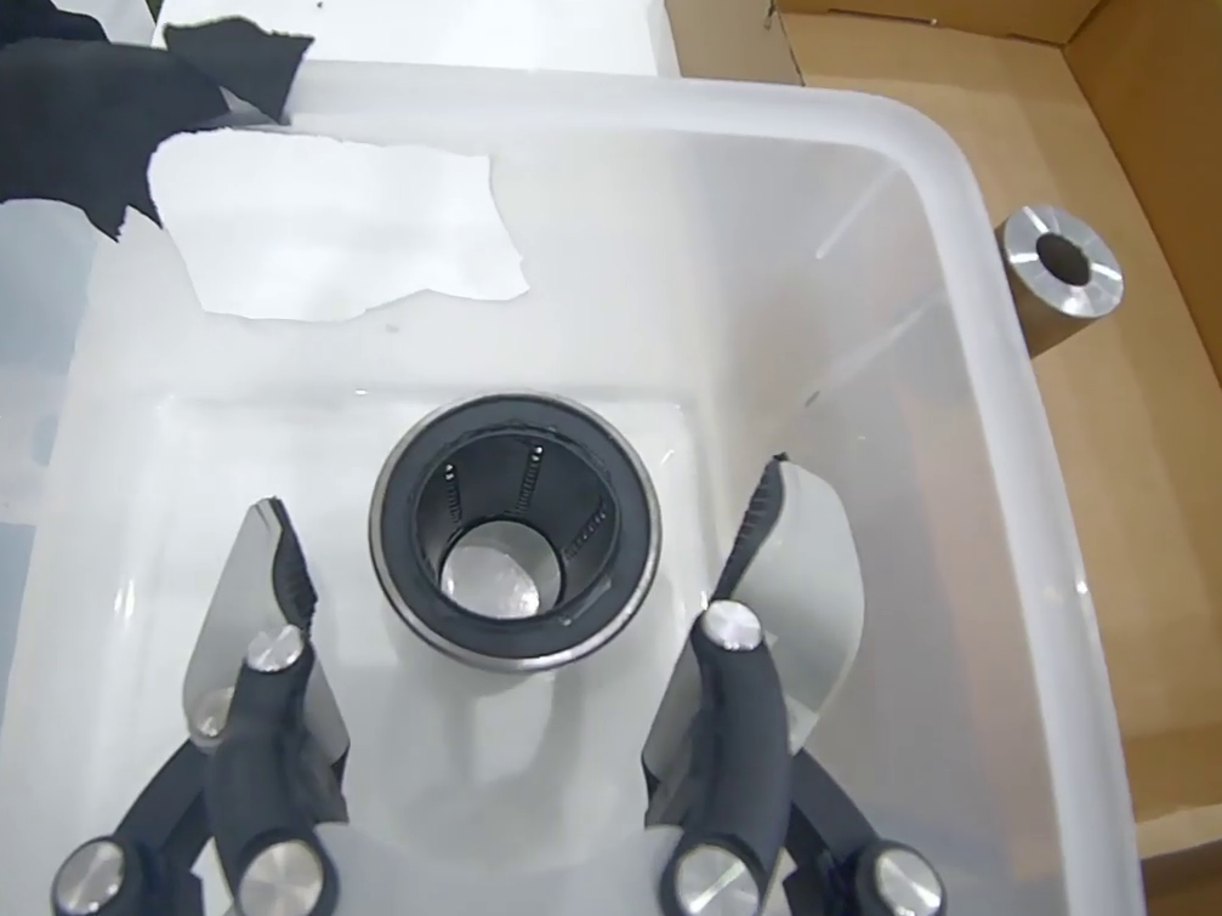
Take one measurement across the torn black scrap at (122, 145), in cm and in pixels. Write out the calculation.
Real size ≈ 2.9 cm
Edges: (111, 43), (129, 207)
Apparent size = sqrt((129 - 111)^2 + (207 - 43)^2) = 165 px
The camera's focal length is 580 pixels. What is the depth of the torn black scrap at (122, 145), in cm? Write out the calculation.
Depth = focal length * real size / apparent size = 580 * 2.9 / 165 = 10.2 cm
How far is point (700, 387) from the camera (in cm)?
17.8
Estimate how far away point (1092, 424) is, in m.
0.189
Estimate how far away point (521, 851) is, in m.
0.149
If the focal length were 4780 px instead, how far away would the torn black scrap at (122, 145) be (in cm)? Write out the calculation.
Depth = focal length * real size / apparent size = 4780 * 2.9 / 165 = 84.0 cm
